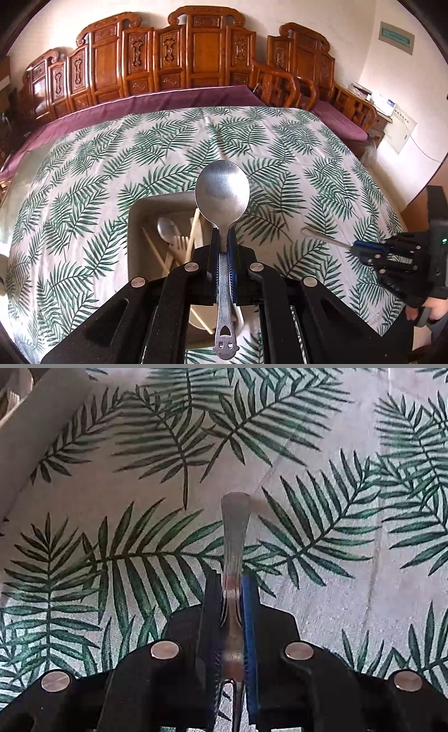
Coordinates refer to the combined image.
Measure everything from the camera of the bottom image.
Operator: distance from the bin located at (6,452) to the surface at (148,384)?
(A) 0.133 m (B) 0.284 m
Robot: A
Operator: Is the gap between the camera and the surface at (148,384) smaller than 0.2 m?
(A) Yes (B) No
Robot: B
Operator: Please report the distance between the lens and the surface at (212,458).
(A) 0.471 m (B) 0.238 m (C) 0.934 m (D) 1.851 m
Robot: B
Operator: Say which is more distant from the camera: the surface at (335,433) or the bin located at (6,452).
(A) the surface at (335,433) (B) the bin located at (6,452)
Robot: A
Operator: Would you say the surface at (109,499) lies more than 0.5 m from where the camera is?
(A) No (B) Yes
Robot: A
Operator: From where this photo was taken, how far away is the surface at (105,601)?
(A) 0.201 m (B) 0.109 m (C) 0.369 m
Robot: A
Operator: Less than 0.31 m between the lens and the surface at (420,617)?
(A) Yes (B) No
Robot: A
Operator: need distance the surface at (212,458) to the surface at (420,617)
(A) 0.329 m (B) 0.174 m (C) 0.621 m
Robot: B
